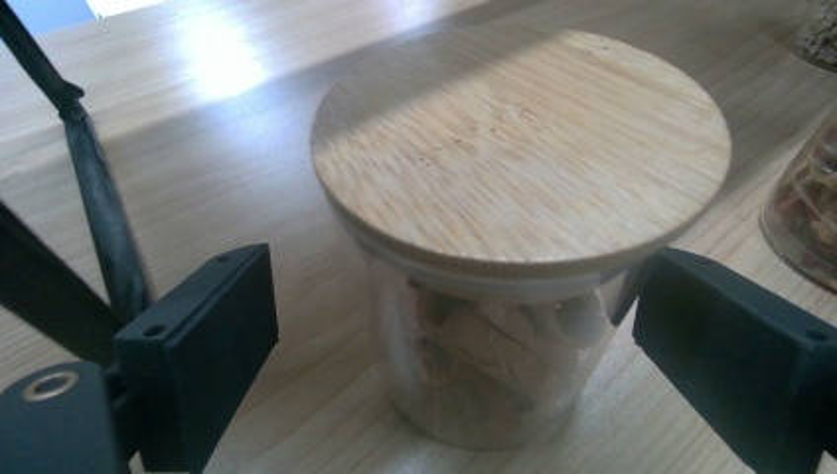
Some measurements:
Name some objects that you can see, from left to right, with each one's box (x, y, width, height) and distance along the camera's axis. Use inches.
1. glass jar: [371, 257, 253, 191], 3.0 in
2. glass jar: [762, 109, 75, 181], 5.7 in

